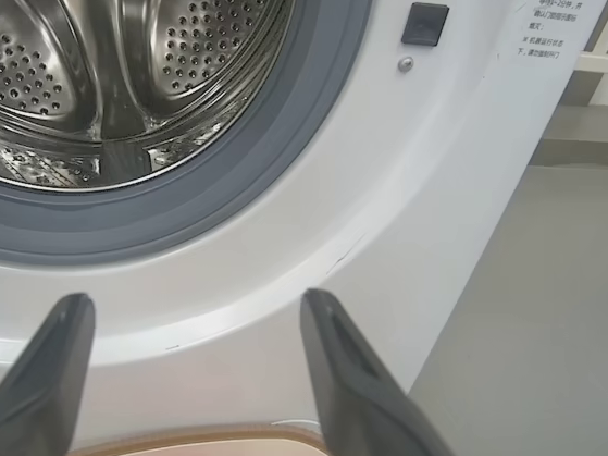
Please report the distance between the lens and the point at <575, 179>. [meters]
The depth is 1.284m.

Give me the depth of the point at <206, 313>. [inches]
The depth is 14.8in.

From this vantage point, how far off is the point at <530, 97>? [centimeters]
The point at <530, 97> sits about 33.1cm away.

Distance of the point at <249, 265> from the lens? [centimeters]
I'd estimate 36.7cm.

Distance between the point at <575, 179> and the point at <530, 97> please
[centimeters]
My estimate is 105.8cm.

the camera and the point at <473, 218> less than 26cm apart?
No.

